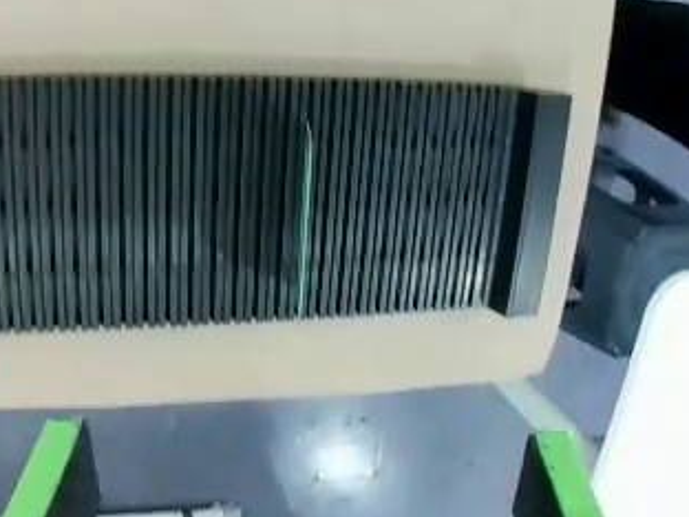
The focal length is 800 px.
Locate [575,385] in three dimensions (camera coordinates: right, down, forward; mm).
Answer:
(587, 324, 1939)

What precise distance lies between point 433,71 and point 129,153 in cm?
23.1

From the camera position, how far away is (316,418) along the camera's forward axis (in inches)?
70.06

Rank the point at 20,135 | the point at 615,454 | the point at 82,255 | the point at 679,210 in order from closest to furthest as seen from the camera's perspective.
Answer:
1. the point at 20,135
2. the point at 82,255
3. the point at 615,454
4. the point at 679,210

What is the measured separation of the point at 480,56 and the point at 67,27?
302 millimetres

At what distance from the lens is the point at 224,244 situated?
1.797 ft

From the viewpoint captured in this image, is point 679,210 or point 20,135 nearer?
point 20,135

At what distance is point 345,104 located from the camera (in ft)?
1.768

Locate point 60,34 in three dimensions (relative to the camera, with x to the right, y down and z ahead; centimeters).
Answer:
(-18.5, -14.6, 48.0)

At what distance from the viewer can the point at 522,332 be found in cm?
68.4

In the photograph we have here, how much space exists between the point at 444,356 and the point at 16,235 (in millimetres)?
361

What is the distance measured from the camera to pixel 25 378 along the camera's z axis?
55.4cm

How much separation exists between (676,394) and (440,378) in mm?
310

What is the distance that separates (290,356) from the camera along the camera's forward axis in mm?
617

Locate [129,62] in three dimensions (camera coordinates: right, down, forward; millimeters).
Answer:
(-143, -130, 502)

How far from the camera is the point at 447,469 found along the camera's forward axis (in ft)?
6.426

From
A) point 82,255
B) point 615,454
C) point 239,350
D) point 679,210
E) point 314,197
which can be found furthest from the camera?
point 679,210

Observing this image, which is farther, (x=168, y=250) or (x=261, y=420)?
(x=261, y=420)

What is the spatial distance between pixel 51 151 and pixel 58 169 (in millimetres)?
13

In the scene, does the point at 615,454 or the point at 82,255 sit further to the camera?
the point at 615,454

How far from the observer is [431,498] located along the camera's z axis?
1979 millimetres

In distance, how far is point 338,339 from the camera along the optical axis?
2.051ft

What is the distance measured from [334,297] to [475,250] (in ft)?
0.384
